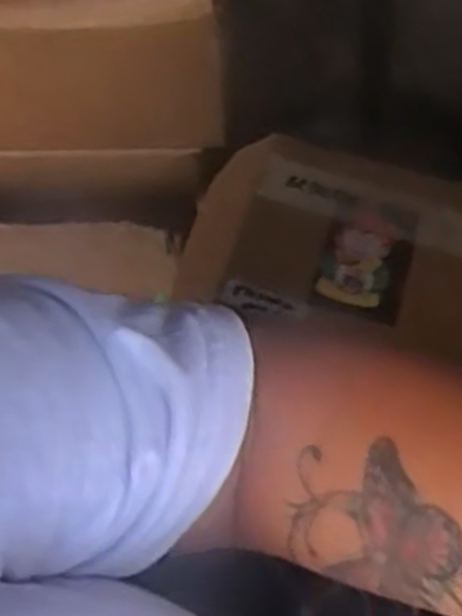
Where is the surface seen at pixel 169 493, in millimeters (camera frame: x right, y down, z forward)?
(-19, 59, 309)

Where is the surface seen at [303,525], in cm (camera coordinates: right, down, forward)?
(2.5, 7.4, 32.9)

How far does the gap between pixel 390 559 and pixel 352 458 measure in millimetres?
35

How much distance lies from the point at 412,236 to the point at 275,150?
167mm

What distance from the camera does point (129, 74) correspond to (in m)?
1.07

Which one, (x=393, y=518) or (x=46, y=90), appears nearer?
(x=393, y=518)

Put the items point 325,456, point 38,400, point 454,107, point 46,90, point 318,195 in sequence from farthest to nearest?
point 454,107 > point 46,90 > point 318,195 > point 325,456 > point 38,400

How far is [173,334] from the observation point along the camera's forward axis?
32.9cm

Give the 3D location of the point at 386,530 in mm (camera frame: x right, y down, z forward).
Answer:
(51, 72, 312)

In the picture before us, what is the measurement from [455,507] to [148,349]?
109mm

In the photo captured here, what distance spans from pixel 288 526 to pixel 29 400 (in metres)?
0.11

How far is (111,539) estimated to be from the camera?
1.001 ft

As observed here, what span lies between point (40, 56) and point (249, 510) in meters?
0.79

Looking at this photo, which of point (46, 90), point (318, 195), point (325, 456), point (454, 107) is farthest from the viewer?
point (454, 107)

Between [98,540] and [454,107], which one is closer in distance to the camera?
[98,540]

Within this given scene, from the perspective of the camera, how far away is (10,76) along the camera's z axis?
3.510 feet

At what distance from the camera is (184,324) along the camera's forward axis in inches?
13.26

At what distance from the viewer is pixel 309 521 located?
1.072 feet

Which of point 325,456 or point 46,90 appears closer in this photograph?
point 325,456

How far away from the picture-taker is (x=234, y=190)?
0.92m

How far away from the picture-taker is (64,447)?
0.28 m

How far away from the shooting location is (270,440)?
332mm
